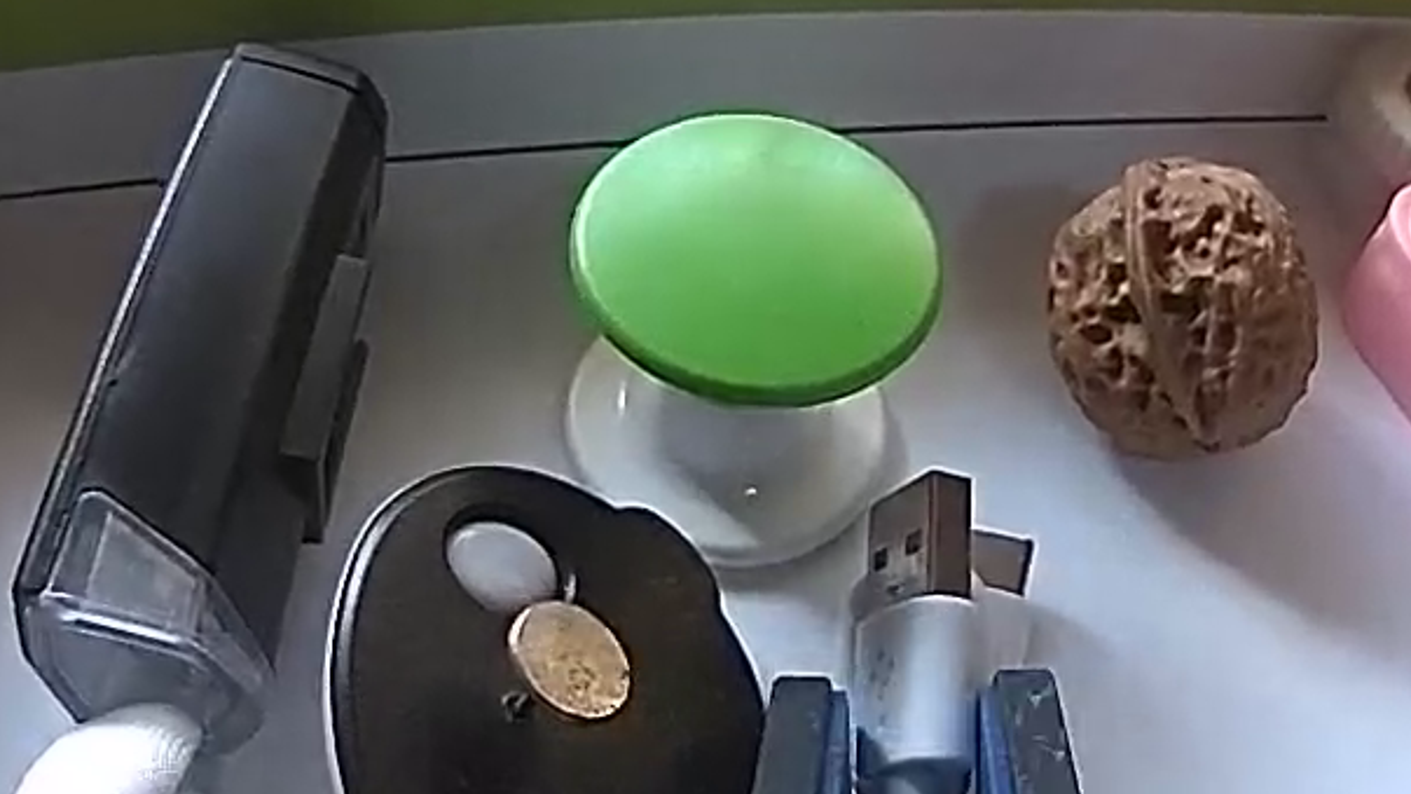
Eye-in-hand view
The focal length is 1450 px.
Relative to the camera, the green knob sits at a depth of 5 inches.
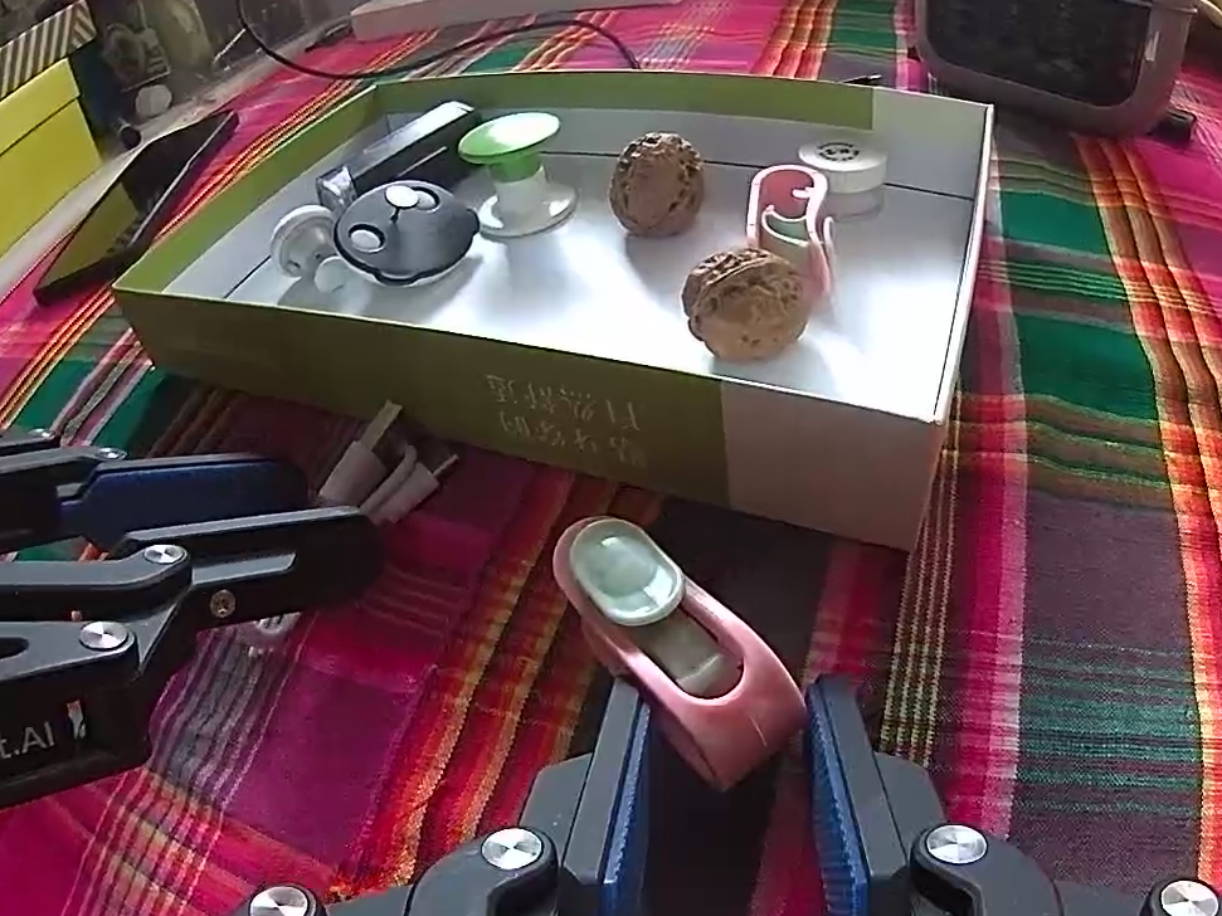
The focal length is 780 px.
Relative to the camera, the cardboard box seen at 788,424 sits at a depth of 5 inches.
